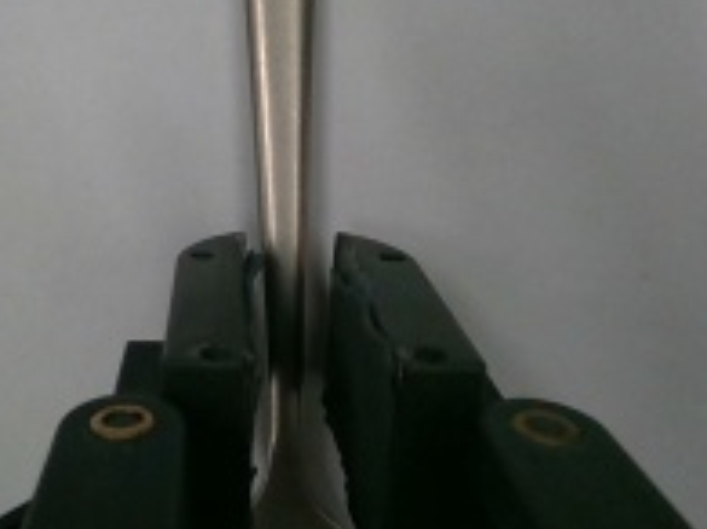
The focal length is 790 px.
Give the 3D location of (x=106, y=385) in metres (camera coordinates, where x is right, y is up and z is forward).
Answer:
(-0.036, -0.018, 0.112)

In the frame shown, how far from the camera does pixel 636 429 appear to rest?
12.3 centimetres

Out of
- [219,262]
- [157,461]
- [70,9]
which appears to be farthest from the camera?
[70,9]

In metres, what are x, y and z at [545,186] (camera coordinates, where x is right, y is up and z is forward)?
(0.027, 0.011, 0.119)

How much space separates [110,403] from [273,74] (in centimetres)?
5.8

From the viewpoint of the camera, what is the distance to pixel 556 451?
7.0 cm

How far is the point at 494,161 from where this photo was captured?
117 mm

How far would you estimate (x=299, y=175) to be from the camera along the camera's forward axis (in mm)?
102

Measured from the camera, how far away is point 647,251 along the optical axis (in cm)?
12.2

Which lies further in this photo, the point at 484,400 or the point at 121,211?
the point at 121,211

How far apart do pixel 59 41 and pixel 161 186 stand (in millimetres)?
26

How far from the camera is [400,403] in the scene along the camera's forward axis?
7.3cm

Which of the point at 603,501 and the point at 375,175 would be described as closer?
the point at 603,501

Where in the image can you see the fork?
(277, 23)

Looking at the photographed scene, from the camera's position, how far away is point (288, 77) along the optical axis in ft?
0.363

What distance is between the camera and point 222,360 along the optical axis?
0.071 metres

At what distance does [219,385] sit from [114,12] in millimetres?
64

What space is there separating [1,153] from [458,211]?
0.067m
